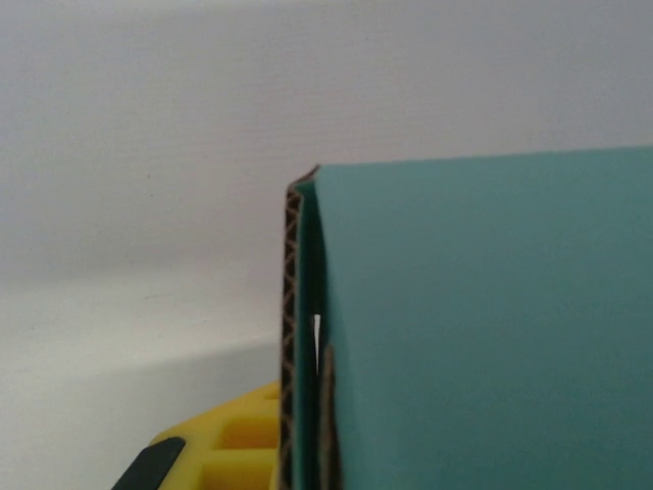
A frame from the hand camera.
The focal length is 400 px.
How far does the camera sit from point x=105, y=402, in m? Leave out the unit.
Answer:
0.172
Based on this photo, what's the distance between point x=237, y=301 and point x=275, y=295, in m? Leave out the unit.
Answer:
0.018
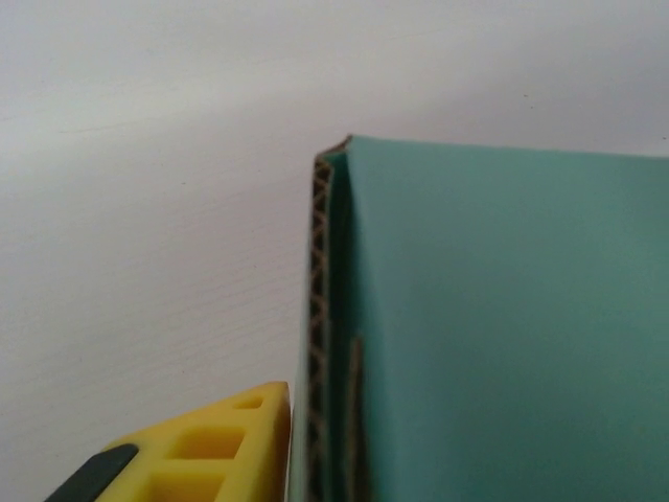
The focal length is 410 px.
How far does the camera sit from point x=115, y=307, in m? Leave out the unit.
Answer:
0.131
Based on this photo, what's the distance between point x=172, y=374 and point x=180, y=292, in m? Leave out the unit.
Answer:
0.027
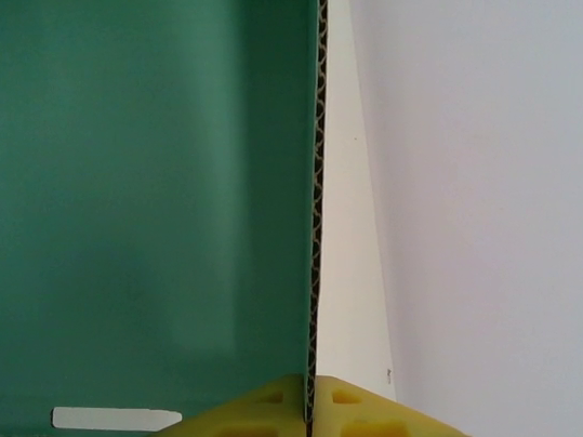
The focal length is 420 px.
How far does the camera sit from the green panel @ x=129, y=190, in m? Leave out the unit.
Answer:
0.110
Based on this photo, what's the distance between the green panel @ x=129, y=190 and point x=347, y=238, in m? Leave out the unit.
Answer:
0.290
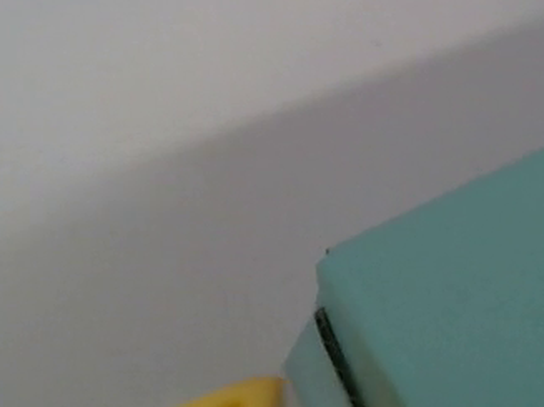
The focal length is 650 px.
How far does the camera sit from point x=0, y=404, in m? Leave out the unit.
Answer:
0.182
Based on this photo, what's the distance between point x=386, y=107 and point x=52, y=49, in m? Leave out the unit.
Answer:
0.109
